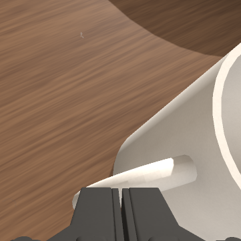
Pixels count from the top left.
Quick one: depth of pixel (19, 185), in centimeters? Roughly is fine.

~18 cm

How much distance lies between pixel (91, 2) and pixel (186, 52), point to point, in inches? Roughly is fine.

~3 in

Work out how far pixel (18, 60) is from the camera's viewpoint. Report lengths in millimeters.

~200 mm

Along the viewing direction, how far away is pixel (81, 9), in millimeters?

~227 mm

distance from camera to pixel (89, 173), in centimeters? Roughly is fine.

~19 cm

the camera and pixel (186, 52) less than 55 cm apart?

yes

